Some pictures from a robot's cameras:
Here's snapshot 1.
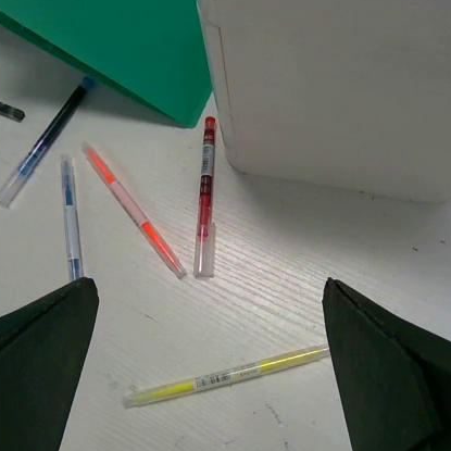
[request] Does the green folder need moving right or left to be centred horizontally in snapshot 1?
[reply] Right.
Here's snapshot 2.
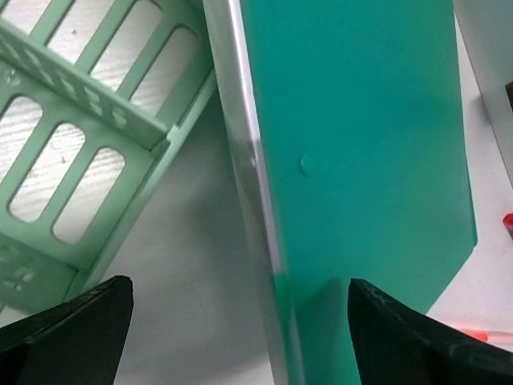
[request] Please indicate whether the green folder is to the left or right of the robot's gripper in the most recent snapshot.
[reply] Right.
